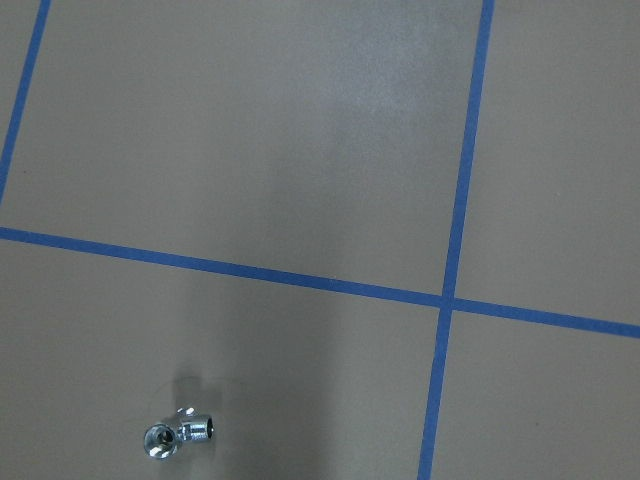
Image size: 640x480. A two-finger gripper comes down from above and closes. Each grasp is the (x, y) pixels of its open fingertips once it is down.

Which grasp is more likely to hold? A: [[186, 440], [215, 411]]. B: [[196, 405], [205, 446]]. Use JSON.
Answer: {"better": "B", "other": "finger_hits_object"}

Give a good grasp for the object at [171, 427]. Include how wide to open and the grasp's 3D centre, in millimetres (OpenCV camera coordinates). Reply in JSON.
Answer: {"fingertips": [[184, 398], [188, 458]], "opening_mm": 45, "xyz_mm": [-103, 146, 355]}

